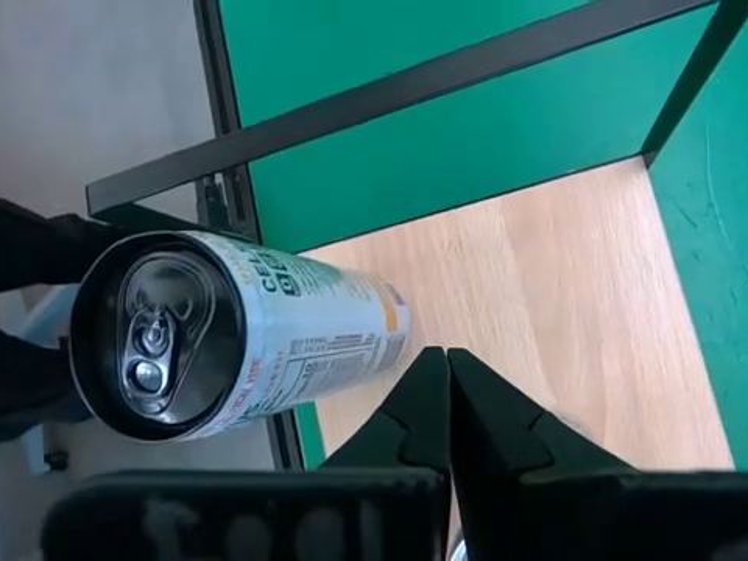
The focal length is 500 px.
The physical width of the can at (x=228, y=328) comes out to 0.05 m.
